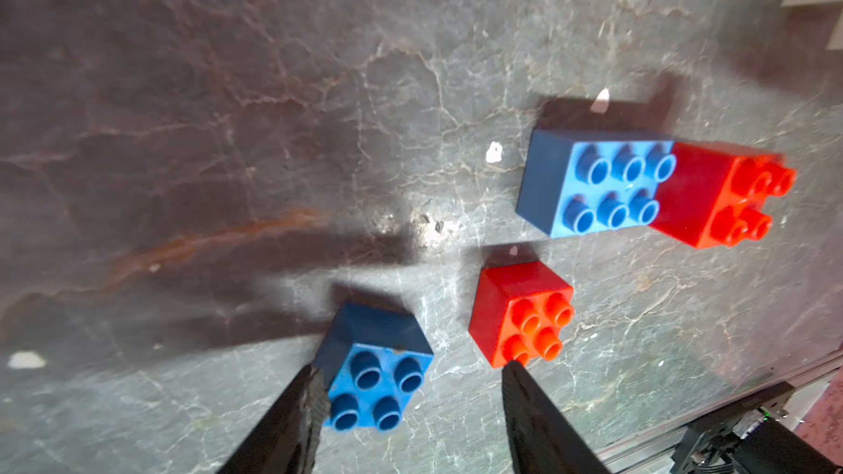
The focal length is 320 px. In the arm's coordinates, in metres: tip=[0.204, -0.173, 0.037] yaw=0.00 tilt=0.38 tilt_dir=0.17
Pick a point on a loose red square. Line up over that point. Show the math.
Loose red square: at (522, 315)
Going straight down, the gripper lands at: (403, 357)
Error right in the picture ≈ 0.044 m
Error up in the picture ≈ 0.003 m
Picture right, in the arm's axes = (cos(yaw), sin(yaw)) = (cos(0.00), sin(0.00)) = (1.000, 0.000)
Picture up, in the arm's axes = (-sin(yaw), cos(yaw)) = (0.000, 1.000)
Move = error right * picture right + error up * picture up = 0.044 * (1.000, 0.000) + 0.003 * (0.000, 1.000) = (0.044, 0.003) m
Target = tip + move = (0.204, -0.173) + (0.044, 0.003) = (0.248, -0.170) m
Distance to move = sqrt(0.044^2 + 0.003^2) = 0.044 m
Lined up before moving (within 0.02 m)? 0.044 >= 0.02, so no
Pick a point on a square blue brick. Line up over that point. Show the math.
Square blue brick: at (374, 388)
Going straight down, the gripper lands at: (403, 357)
Error right in the picture ≈ -0.011 m
Error up in the picture ≈ -0.004 m
Picture right, in the arm's axes = (cos(yaw), sin(yaw)) = (cos(0.00), sin(0.00)) = (1.000, 0.000)
Picture up, in the arm's axes = (-sin(yaw), cos(yaw)) = (0.000, 1.000)
Move = error right * picture right + error up * picture up = -0.011 * (1.000, 0.000) + (-0.004) * (0.000, 1.000) = (-0.011, -0.004) m
Target = tip + move = (0.204, -0.173) + (-0.011, -0.004) = (0.193, -0.177) m
Distance to move = sqrt((-0.011)^2 + (-0.004)^2) = 0.012 m
Lined up before moving (within 0.02 m)? 0.012 < 0.02, so yes
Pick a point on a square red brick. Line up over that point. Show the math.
Square red brick: at (729, 193)
Going straight down, the gripper lands at: (403, 357)
Error right in the picture ≈ 0.107 m
Error up in the picture ≈ 0.044 m
Picture right, in the arm's axes = (cos(yaw), sin(yaw)) = (cos(0.00), sin(0.00)) = (1.000, 0.000)
Picture up, in the arm's axes = (-sin(yaw), cos(yaw)) = (0.000, 1.000)
Move = error right * picture right + error up * picture up = 0.107 * (1.000, 0.000) + 0.044 * (0.000, 1.000) = (0.107, 0.044) m
Target = tip + move = (0.204, -0.173) + (0.107, 0.044) = (0.311, -0.129) m
Distance to move = sqrt(0.107^2 + 0.044^2) = 0.116 m
Lined up before moving (within 0.02 m)? 0.116 >= 0.02, so no
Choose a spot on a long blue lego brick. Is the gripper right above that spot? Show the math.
Long blue lego brick: at (592, 186)
Going straight down, the gripper lands at: (403, 357)
Error right in the picture ≈ 0.068 m
Error up in the picture ≈ 0.045 m
Picture right, in the arm's axes = (cos(yaw), sin(yaw)) = (cos(0.00), sin(0.00)) = (1.000, 0.000)
Picture up, in the arm's axes = (-sin(yaw), cos(yaw)) = (0.000, 1.000)
Move = error right * picture right + error up * picture up = 0.068 * (1.000, 0.000) + 0.045 * (0.000, 1.000) = (0.068, 0.045) m
Target = tip + move = (0.204, -0.173) + (0.068, 0.045) = (0.272, -0.128) m
Distance to move = sqrt(0.068^2 + 0.045^2) = 0.082 m
Lined up (within 0.02 m)? 0.082 >= 0.02, so no
